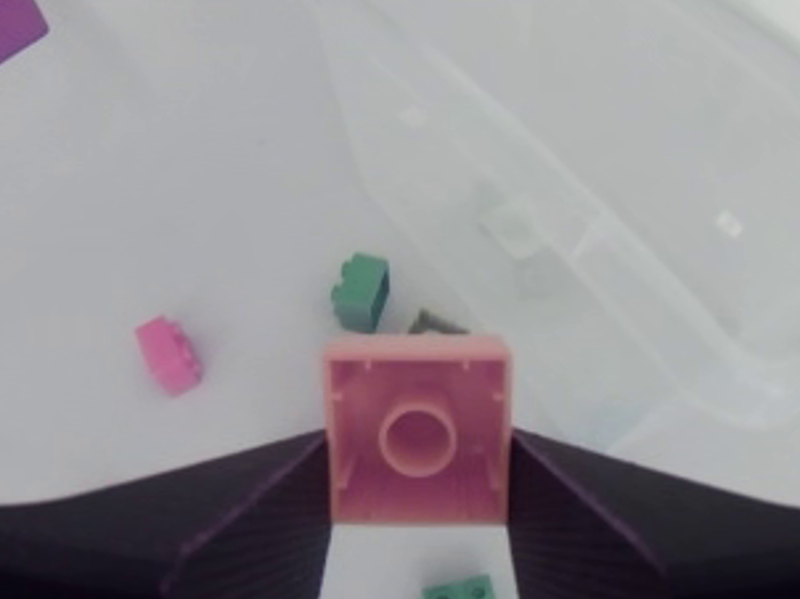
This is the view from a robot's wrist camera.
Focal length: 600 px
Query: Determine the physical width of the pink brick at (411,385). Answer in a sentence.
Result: Side to side, the width of the pink brick at (411,385) is about 3.1 centimeters.
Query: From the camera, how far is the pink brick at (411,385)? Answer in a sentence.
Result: As far as I can tell, the pink brick at (411,385) is 10.0 centimeters from the camera.
